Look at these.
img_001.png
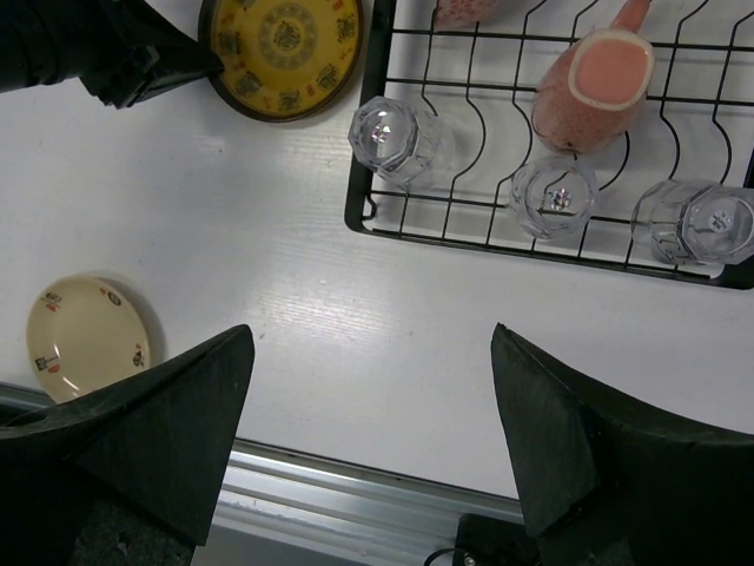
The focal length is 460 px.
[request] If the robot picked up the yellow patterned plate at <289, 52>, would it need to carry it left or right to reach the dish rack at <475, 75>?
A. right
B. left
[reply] A
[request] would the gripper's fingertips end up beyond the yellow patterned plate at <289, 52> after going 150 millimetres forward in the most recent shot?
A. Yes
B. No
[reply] B
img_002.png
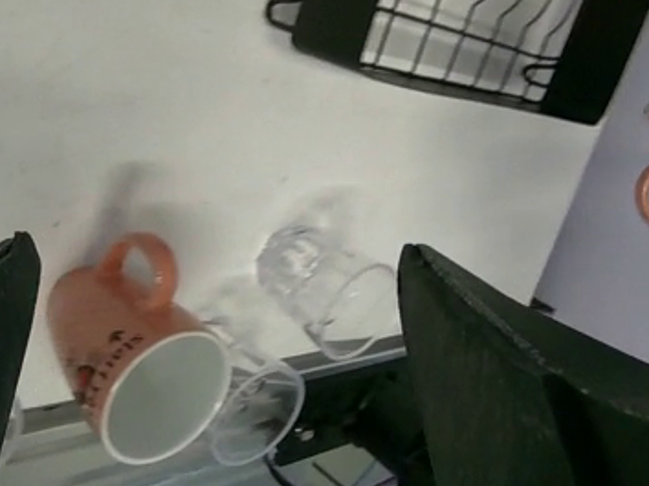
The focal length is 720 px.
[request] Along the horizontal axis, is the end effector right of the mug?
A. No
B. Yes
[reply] B
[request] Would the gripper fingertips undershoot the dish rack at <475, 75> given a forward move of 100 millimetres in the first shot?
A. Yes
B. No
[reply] A
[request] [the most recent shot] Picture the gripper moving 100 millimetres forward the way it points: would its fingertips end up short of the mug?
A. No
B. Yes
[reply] A
